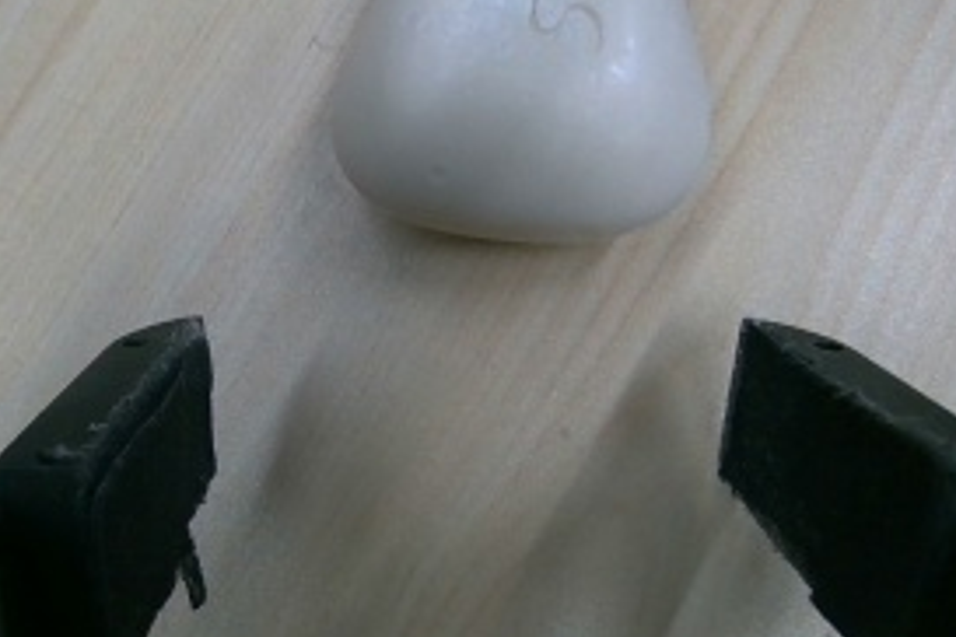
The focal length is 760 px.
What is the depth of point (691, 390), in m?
0.118
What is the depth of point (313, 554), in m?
0.119
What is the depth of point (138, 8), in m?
0.137
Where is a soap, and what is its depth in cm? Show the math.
Location: (527, 64)
Edges: (341, 71), (702, 71)
Apparent size = 702 - 341 = 361 px
Actual size ≈ 4.8 cm
Distance = focal length × actual size / apparent size = 760 × 4.8 / 361 = 10.1 cm
